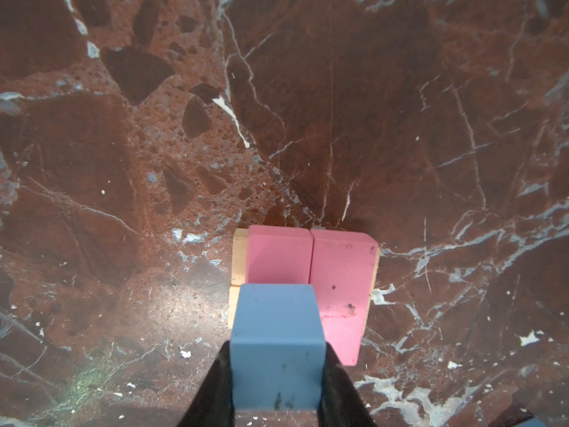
[request] For this image, determine the depth of the light blue block near <277, 344>. (Unit: mm) Answer in a sentence.
[reply] That's 76 millimetres.
[request] distance from the spot at <181, 63> to the light blue block near <277, 344>? (Unit: mm) Tell me briefly.
[reply] Around 121 millimetres.
[request] How far off is the spot at <554, 402> from the spot at <195, 365>? (Unit: mm) Answer in a sentence.
[reply] That's roughly 247 millimetres.
[request] How much farther than the spot at <282, 27> is the spot at <195, 365> from the camera? (Unit: mm) Answer in a sentence.
[reply] The spot at <195, 365> is farther by 36 millimetres.
[request] What's the depth of the spot at <181, 63> in this frame? (Unit: mm) Tell me briefly.
[reply] 112 millimetres.
[request] Give me the direct distance from the spot at <516, 386> to the spot at <115, 328>. (Unit: mm) Answer in a sentence.
[reply] I get 264 millimetres.
[request] camera to the spot at <115, 328> distance pls
(Unit: mm) Tell me briefly.
[reply] 139 millimetres.
[request] the depth at the spot at <173, 163>? (Unit: mm) Answer in a sentence.
[reply] The spot at <173, 163> sits about 122 millimetres away.
